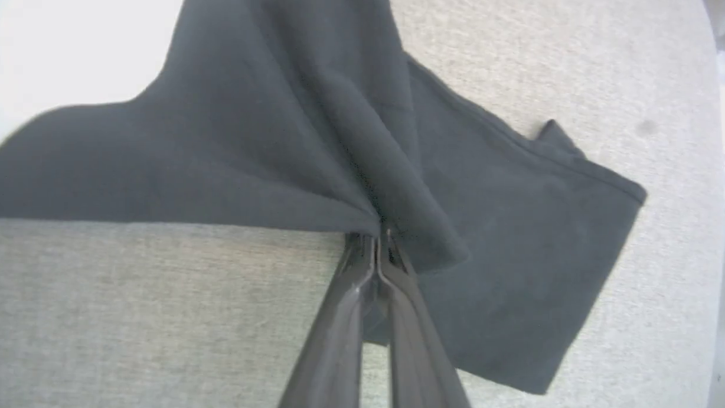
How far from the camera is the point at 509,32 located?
153 mm

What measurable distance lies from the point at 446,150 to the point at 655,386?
0.217 metres

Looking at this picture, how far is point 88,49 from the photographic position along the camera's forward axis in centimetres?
10.2

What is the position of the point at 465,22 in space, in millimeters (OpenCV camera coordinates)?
(52, -92, 145)

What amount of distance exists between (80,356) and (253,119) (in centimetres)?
10.5

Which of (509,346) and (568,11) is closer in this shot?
(509,346)

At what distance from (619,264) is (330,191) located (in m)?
0.185

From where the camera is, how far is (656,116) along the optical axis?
18.7 cm

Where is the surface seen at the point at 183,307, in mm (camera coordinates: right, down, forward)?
(-67, 39, 108)

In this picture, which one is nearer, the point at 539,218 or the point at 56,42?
the point at 56,42

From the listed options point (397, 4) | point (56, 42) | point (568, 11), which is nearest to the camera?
point (56, 42)

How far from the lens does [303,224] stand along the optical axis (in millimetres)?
113

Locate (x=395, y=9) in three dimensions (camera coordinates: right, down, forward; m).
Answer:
(0.016, -0.092, 0.135)

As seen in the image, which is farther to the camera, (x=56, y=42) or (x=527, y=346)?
(x=527, y=346)

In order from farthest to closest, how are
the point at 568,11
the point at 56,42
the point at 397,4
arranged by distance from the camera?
the point at 568,11 > the point at 397,4 > the point at 56,42

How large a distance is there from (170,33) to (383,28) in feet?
0.278

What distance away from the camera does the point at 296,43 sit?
115 mm

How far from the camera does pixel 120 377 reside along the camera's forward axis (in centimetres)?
10.1

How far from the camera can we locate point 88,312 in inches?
3.93

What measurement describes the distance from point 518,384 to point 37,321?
0.204 m

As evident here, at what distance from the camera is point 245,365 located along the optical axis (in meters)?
0.114

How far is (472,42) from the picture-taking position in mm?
146

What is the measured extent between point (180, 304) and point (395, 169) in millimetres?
97
